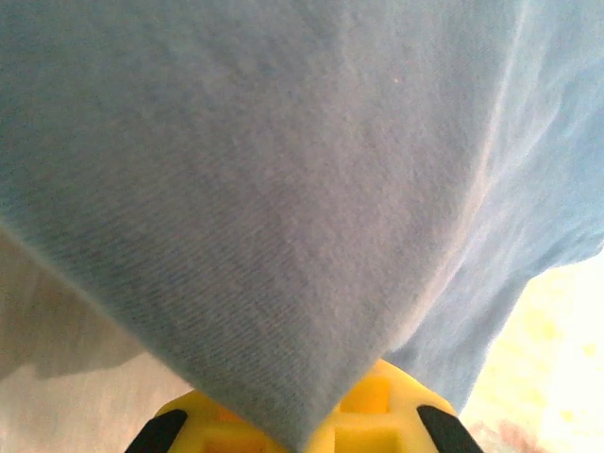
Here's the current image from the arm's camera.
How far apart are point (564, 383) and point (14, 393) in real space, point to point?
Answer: 614 millimeters
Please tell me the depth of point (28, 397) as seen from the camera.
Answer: 79 millimeters
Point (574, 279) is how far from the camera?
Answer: 404 millimeters
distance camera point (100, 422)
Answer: 92 millimeters
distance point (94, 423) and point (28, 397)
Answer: 18 millimeters
